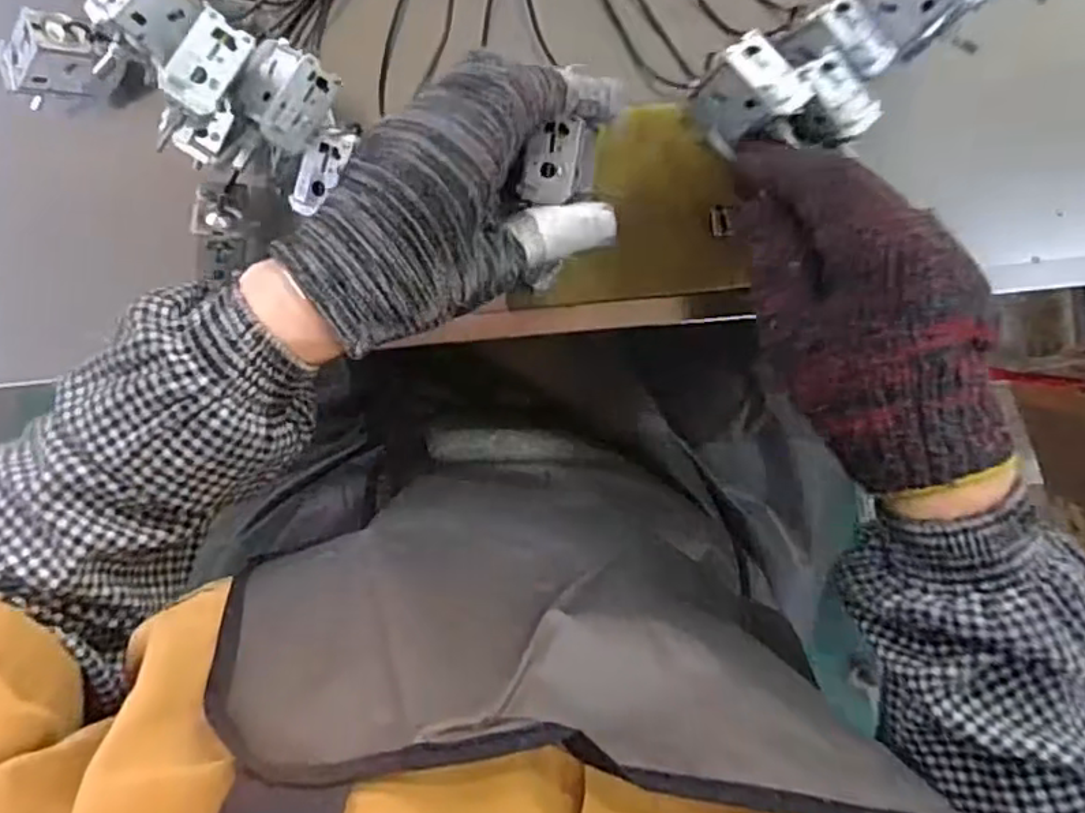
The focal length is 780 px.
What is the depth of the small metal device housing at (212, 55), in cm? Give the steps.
Edges: (225, 17), (170, 100)
True span ≈ 3.9 cm
Span in the image = √((225 − 170)² + (100 − 17)²) = 100 px
Distance = focal length × true span ÷ span in the image = 780 × 3.9 ÷ 100 = 30.4 cm
